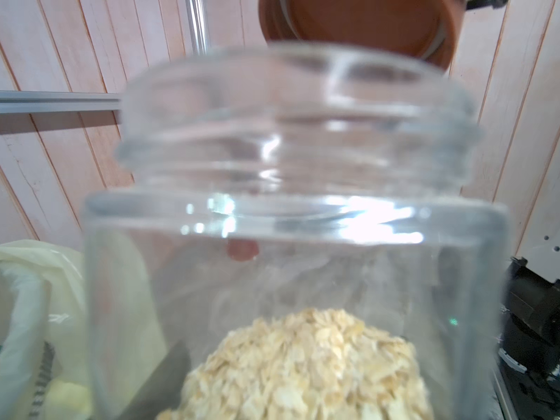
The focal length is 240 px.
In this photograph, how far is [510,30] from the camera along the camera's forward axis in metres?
0.451

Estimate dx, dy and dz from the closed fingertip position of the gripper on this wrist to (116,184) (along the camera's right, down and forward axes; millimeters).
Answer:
(-367, -105, 449)

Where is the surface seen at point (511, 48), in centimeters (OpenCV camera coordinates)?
(46.9, -30.6, 45.7)

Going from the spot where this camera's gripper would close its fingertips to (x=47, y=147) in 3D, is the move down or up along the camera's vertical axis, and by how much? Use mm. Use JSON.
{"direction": "up", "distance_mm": 155}

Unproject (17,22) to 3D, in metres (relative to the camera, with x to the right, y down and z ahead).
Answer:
(-0.414, -0.278, 0.400)

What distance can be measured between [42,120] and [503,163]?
93.2 centimetres

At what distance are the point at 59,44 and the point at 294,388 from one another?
0.638 meters

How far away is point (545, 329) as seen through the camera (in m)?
0.279

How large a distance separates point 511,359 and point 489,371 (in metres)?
0.052

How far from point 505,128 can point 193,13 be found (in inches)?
32.09

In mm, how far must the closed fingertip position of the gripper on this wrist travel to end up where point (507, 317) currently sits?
432

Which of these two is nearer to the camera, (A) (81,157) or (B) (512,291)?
(B) (512,291)

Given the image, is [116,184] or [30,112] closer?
[30,112]

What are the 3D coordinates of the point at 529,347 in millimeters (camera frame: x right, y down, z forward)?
(354, 182, 311)

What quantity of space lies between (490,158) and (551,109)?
0.415 ft

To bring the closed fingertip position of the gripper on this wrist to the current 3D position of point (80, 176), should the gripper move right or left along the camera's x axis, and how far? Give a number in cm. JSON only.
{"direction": "left", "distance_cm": 39.6}

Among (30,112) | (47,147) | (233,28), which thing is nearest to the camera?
(30,112)

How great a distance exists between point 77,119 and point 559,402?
87.4 centimetres

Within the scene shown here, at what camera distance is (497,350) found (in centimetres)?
34.7

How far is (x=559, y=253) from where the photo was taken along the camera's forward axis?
0.275 m

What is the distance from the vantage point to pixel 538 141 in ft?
1.597

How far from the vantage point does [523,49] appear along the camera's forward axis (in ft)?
1.482

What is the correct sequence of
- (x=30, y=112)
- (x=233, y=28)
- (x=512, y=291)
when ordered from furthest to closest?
(x=233, y=28) → (x=30, y=112) → (x=512, y=291)

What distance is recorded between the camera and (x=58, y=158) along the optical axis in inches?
17.90

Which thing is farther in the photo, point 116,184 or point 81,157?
point 116,184

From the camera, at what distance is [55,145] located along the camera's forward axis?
44.8 cm

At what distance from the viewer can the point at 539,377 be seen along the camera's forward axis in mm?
309
